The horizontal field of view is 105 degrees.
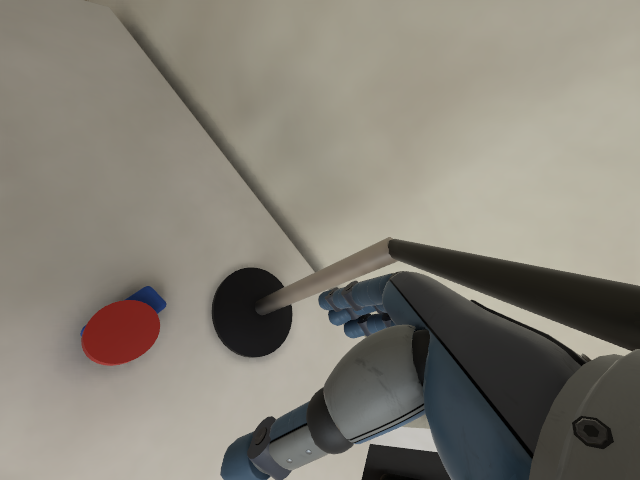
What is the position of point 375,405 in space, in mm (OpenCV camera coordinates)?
(16, 47, 69)

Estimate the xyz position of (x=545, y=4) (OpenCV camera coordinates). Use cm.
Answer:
(32.8, -34.3, 35.5)

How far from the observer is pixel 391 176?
559 millimetres

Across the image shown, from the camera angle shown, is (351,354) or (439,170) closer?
(351,354)

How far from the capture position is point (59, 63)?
1.593 feet

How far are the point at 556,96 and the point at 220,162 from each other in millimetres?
711

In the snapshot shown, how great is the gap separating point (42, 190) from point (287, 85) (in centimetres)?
49.3

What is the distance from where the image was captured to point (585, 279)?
0.117m

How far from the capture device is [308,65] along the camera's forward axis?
0.525 meters

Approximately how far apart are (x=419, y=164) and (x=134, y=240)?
1.915 feet

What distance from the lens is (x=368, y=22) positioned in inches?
17.70

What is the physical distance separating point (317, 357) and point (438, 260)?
0.512 metres

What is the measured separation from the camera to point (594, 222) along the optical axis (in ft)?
1.461

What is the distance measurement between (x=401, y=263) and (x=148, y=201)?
1.984 ft

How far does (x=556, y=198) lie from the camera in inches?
17.81

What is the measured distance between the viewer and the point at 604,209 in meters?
0.431

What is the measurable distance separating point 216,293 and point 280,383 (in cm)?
24.1

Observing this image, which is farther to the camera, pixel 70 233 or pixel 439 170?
pixel 439 170

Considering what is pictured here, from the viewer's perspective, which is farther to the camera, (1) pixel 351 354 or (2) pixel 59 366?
(2) pixel 59 366

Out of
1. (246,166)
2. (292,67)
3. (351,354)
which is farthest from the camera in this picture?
(246,166)

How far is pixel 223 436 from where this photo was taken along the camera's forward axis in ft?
1.384

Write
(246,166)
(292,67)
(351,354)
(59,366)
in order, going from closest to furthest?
(351,354) < (59,366) < (292,67) < (246,166)

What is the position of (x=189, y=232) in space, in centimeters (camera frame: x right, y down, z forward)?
(-28.3, -1.6, 52.9)
